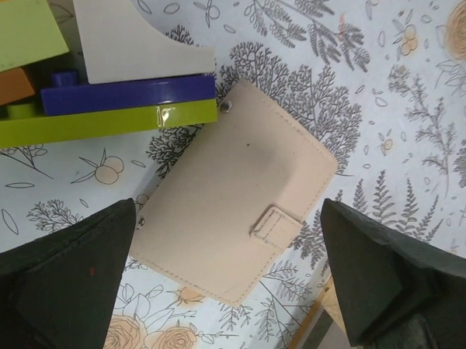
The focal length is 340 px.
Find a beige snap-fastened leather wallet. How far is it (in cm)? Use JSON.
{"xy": [227, 209], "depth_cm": 17.4}
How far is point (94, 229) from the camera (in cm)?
10.4
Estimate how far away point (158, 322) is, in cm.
20.2
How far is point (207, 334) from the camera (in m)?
0.22
